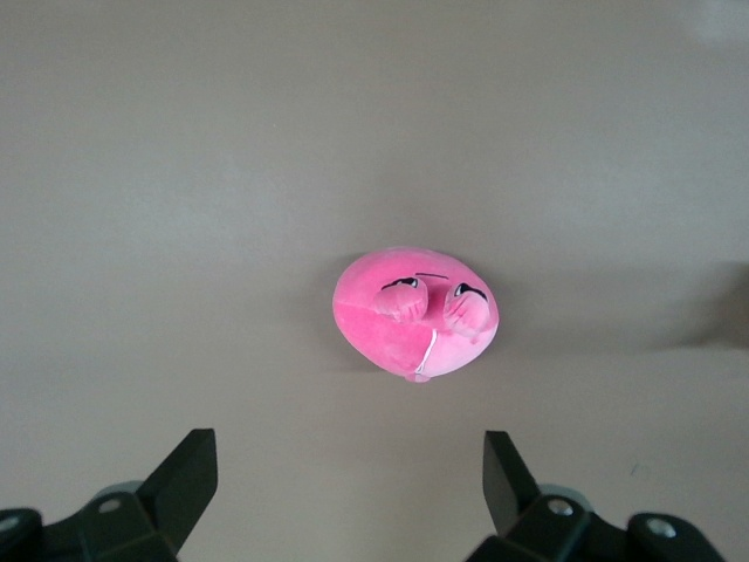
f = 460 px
The lateral and vertical move bringing the gripper in line with the pink toy is 0.045 metres right and 0.015 metres up.
Ignoring sideways offset, the pink toy is ahead of the fingertips along the approach axis by 0.253 metres.
